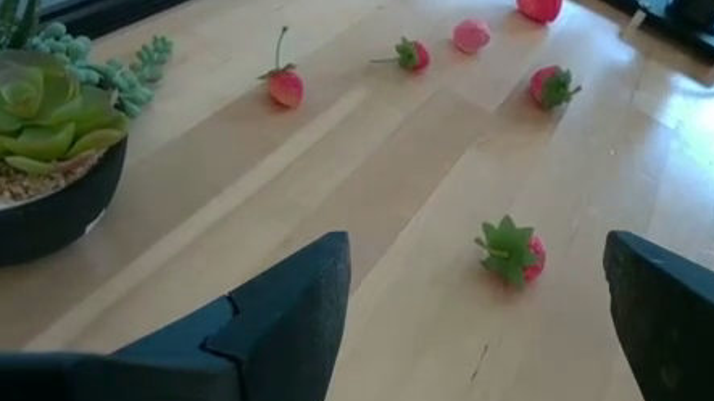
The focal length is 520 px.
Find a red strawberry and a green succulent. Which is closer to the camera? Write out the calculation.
Red strawberry: pixel (553, 94), depth ≈ 43.1 cm
Green succulent: pixel (20, 115), depth ≈ 20.0 cm
Depths: 20.0 < 43.1
Closer: green succulent
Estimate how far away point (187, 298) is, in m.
0.248
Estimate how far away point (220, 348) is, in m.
0.063
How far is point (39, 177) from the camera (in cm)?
20.1
